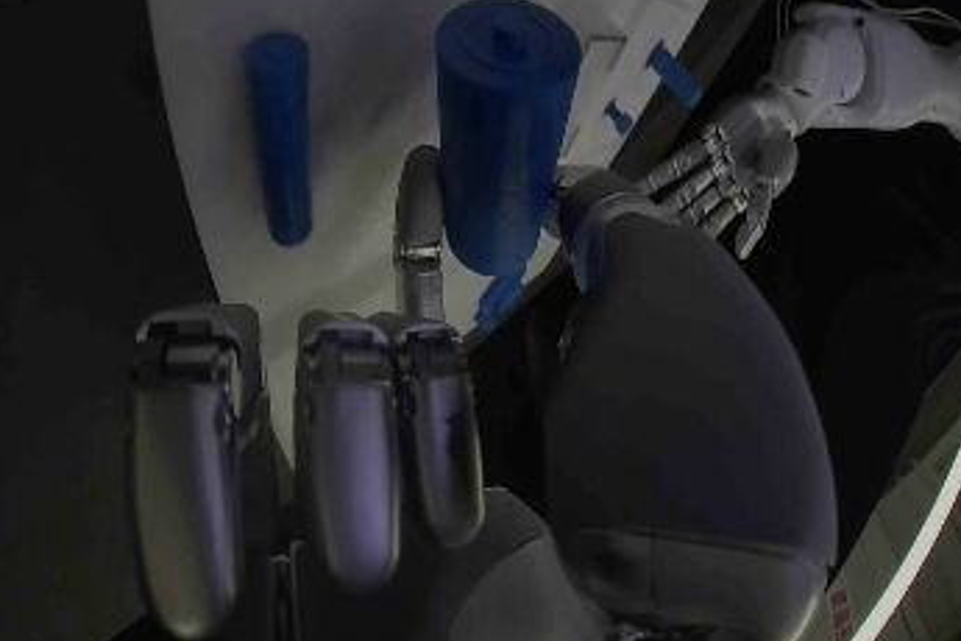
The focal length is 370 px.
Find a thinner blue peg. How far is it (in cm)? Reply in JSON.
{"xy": [279, 135], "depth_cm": 7.6}
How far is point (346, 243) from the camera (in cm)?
14.5
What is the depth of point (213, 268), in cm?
10.2
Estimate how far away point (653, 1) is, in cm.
18.6
